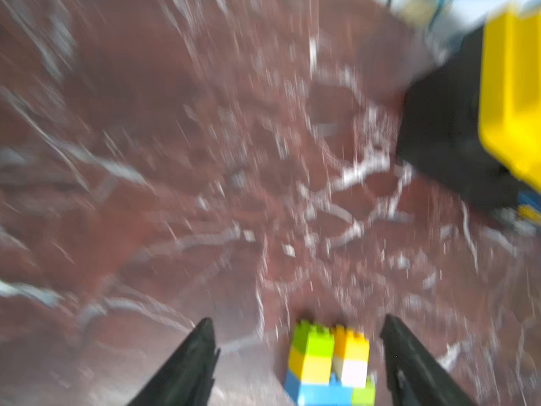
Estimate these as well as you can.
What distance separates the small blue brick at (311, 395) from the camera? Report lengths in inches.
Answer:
9.9
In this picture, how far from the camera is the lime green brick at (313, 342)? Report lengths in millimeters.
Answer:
261
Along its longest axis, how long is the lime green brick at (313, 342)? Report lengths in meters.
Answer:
0.042
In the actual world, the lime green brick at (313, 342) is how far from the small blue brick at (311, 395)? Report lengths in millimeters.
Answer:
44
